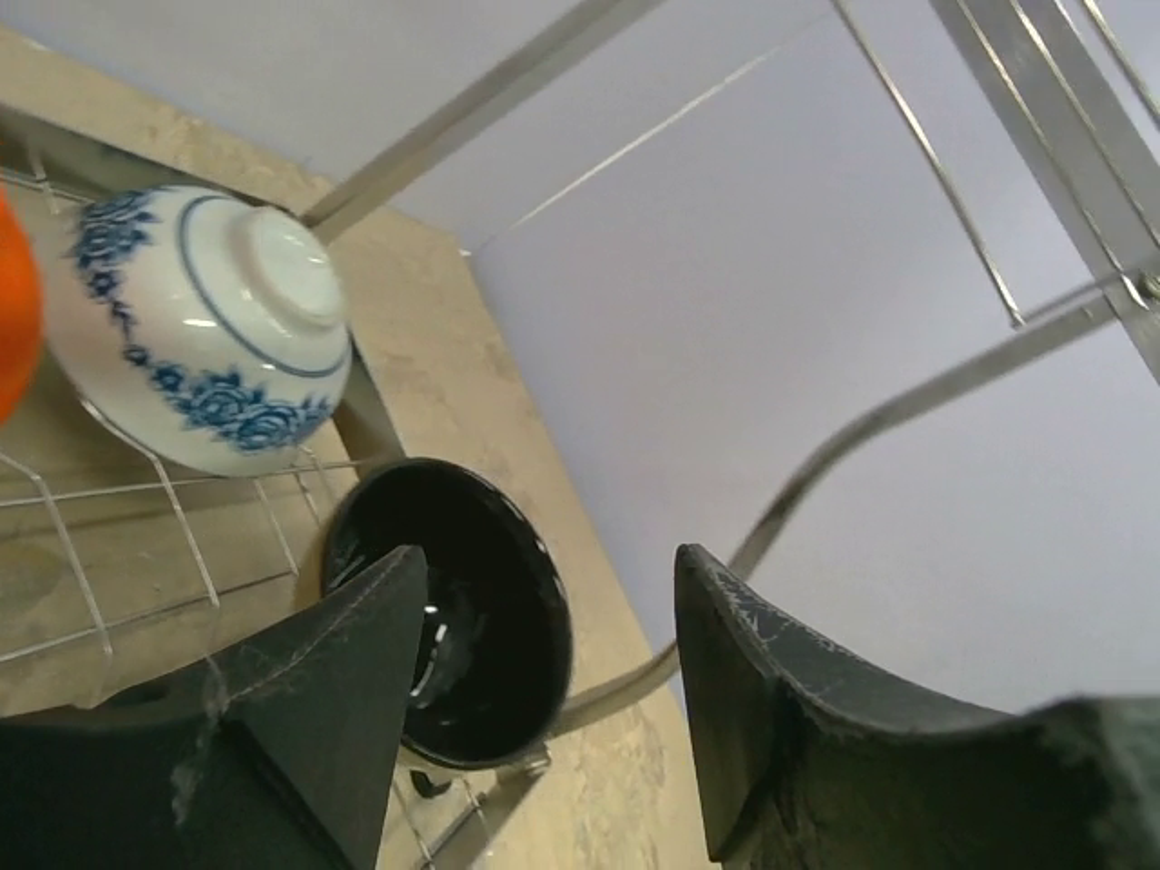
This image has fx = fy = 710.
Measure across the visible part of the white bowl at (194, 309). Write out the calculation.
Actual size ≈ 10.0 cm
Opposite edges: (187, 187), (207, 471)
Apparent size = √((207 − 187)² + (471 − 187)²) = 285 px
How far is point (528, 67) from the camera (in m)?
0.29
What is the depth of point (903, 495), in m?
0.63
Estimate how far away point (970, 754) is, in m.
0.04
